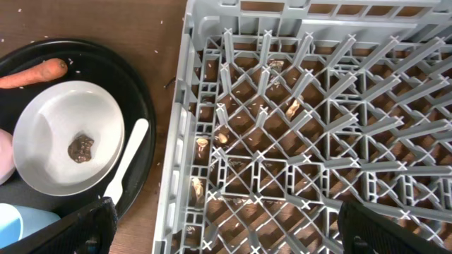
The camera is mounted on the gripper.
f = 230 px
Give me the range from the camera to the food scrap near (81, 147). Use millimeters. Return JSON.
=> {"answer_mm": 361}
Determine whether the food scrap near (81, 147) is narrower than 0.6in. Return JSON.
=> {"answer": false}
